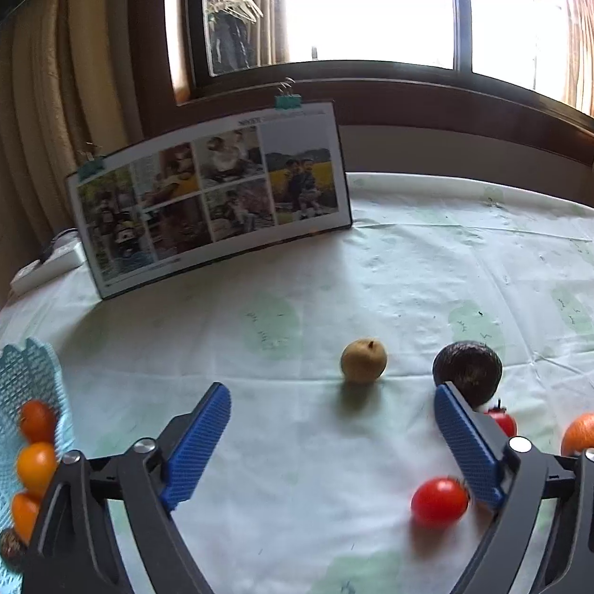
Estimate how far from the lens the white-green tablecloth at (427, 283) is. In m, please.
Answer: 0.237 m
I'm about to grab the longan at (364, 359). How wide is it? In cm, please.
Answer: 2.8 cm
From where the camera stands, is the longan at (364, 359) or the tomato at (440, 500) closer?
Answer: the tomato
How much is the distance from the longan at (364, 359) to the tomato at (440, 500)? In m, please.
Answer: 0.087 m
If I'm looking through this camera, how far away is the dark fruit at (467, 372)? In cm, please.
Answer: 14.7 cm
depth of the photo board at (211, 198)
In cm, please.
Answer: 24.8 cm
